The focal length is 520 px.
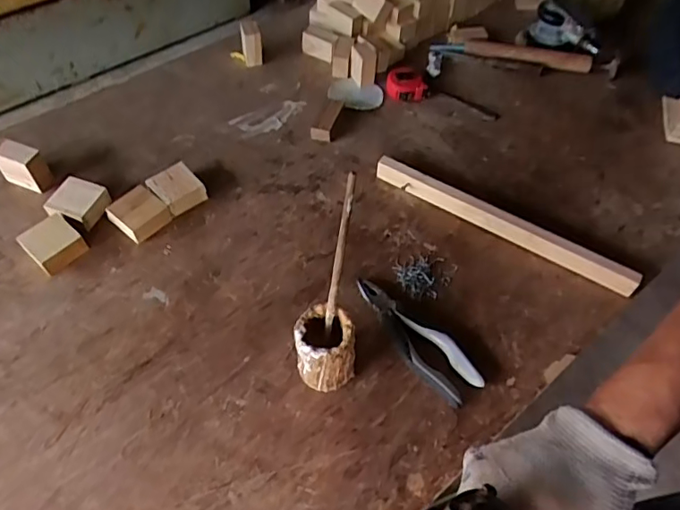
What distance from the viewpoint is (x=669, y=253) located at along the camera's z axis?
0.716 metres

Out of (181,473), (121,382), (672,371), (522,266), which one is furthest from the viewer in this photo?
(522,266)

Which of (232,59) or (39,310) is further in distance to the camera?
(232,59)

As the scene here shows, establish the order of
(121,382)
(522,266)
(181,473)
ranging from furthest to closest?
(522,266) → (121,382) → (181,473)

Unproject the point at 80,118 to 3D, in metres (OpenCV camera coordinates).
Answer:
(-0.403, -0.212, 0.814)

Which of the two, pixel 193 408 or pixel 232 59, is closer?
pixel 193 408

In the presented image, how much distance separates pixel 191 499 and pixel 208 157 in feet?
1.574

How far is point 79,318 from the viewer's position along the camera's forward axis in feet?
2.123

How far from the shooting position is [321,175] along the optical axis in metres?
0.786

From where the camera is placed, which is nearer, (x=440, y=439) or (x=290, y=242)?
(x=440, y=439)

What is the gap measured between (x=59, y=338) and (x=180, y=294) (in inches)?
5.82

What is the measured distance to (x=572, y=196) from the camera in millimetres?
763

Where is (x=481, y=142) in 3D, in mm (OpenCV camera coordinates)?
(224, -178, 828)

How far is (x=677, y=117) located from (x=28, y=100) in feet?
6.078

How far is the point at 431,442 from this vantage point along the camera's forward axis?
57.2 cm

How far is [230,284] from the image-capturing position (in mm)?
692

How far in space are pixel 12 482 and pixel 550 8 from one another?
986 millimetres

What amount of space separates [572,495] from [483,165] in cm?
56.9

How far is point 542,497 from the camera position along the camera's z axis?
1.015 feet

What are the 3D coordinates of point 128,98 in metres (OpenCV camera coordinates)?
(-0.344, -0.254, 0.852)

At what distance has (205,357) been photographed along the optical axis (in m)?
0.628

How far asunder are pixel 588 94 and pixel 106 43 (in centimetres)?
156.5

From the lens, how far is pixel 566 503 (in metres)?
0.306
